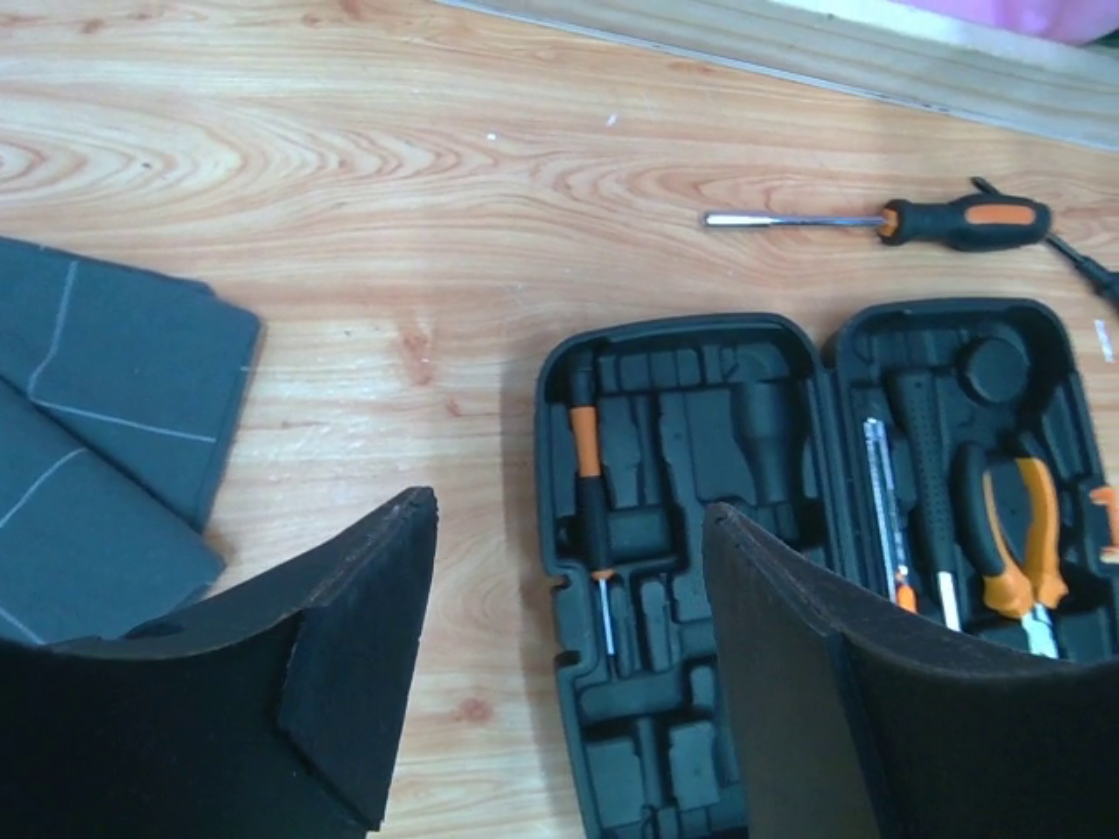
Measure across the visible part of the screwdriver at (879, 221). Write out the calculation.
Real size ≈ 19.2 cm
Edge pixels: (703, 221), (1049, 221)
Size in pixels = 1049 − 703 = 346 px
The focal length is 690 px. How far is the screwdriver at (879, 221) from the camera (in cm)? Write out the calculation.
Distance from the camera = focal length × real size ÷ size in pixels = 690 × 19.2 ÷ 346 = 38.3 cm
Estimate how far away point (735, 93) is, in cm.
37.1
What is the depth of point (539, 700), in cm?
32.1
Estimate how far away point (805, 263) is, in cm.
37.0
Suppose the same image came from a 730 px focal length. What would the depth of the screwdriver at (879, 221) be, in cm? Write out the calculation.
Distance from the camera = focal length × real size ÷ size in pixels = 730 × 19.2 ÷ 346 = 40.5 cm
